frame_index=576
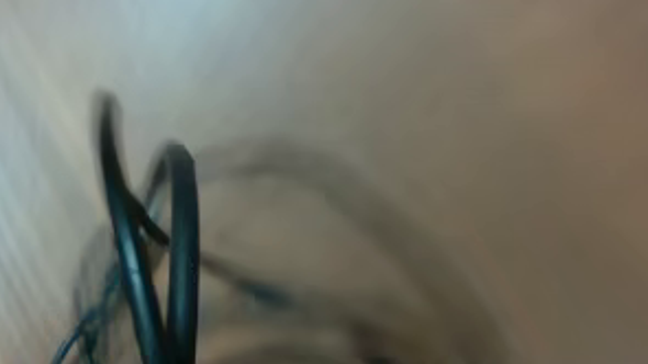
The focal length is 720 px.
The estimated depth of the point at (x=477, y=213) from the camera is 26 cm.
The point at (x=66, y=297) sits 26 cm from the camera.
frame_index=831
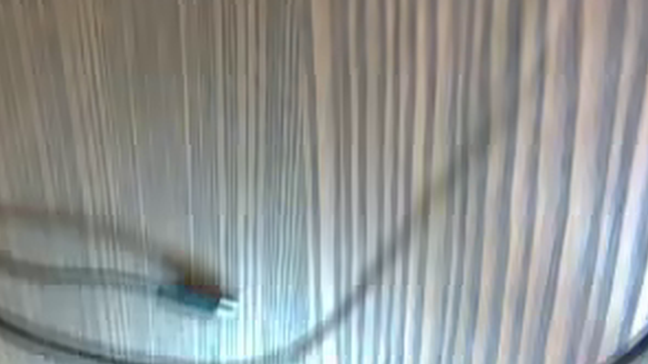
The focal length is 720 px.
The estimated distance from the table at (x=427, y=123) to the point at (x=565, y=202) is 5 cm.
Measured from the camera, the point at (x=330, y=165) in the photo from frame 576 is 26 cm away.
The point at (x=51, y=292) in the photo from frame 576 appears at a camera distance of 26 cm.
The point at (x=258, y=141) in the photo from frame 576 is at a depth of 26 cm.
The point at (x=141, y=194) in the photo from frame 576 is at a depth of 26 cm.
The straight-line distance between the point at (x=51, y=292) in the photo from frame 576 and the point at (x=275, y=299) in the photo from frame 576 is 9 cm.
